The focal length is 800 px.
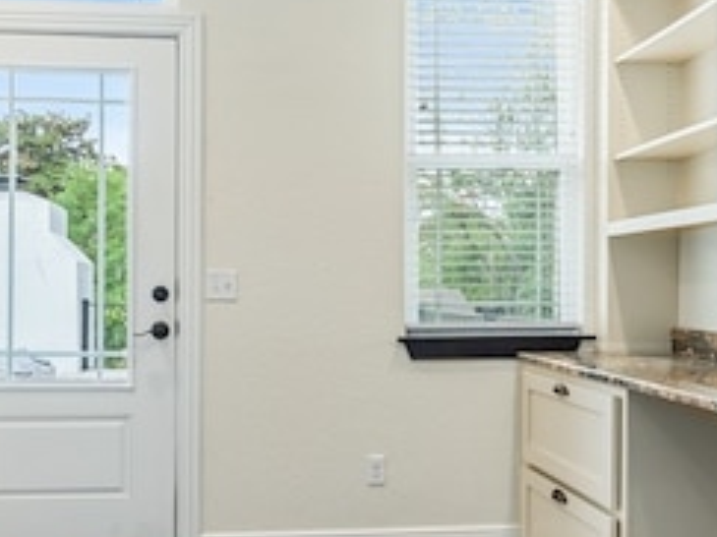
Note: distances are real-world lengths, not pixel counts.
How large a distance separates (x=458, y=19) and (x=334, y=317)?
1.34 m

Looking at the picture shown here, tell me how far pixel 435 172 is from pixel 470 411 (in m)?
0.99

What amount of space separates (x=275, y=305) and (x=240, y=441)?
0.55 meters

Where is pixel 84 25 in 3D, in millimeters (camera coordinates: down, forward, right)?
(-928, 3071, -1059)

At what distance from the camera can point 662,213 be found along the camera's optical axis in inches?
121

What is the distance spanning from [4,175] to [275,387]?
4.37ft

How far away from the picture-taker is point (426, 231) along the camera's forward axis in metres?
3.31

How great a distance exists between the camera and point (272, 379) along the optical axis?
314 cm

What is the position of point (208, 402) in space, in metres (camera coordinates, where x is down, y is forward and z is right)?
(0.53, 3.09, -0.60)

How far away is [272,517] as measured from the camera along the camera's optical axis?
10.2 ft

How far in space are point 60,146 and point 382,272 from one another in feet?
4.43

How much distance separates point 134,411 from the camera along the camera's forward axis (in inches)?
121

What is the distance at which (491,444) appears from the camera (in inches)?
128

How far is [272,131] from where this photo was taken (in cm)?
316

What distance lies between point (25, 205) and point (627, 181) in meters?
2.39

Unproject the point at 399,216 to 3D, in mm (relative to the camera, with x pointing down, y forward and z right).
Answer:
(-202, 3235, 162)

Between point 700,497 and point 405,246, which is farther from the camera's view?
point 405,246

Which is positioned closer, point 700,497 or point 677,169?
point 700,497

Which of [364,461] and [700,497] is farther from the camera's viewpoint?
[364,461]

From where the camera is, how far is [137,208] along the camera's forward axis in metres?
3.09

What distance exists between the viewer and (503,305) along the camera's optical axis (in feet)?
11.0
